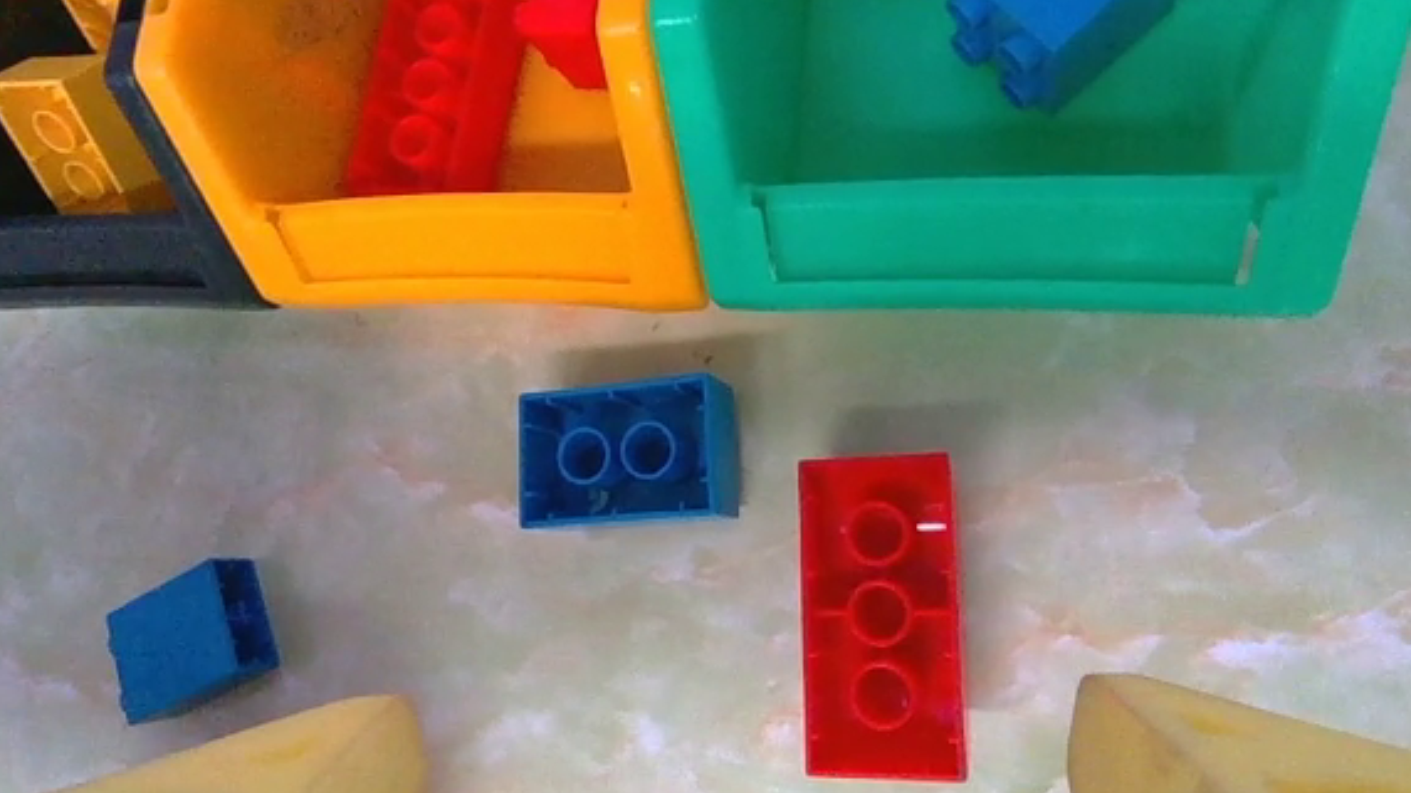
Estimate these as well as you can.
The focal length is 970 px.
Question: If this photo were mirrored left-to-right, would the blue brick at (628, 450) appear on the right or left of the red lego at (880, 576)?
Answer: right

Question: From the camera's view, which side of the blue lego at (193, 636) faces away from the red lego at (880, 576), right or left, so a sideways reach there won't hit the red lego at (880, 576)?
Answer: left

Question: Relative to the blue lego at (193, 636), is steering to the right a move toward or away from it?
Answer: away from

